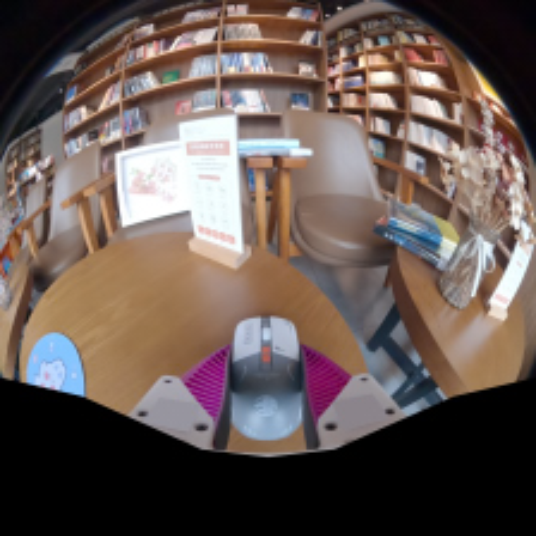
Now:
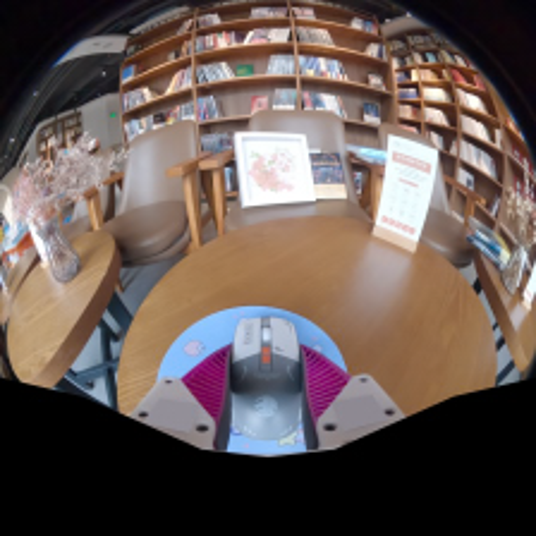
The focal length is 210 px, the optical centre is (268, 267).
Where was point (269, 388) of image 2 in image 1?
moved
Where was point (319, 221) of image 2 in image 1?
[146, 241]
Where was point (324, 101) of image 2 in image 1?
[245, 98]
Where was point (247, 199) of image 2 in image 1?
[127, 218]
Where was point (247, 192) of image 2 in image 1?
[127, 211]
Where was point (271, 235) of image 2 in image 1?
[97, 265]
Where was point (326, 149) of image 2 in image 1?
hidden
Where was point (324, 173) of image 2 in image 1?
hidden
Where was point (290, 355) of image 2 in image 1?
moved
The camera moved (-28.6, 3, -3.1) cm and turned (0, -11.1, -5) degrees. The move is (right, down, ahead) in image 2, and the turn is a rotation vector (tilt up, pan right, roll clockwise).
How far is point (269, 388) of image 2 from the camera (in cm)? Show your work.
Same point in image 1: it moved, so can't triangulate
Depth ≈ 11.6 cm
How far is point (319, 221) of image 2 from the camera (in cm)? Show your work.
Same point in image 1: (146, 241)
Lens distortion: too large to triangulate
Depth ≈ 45.4 cm
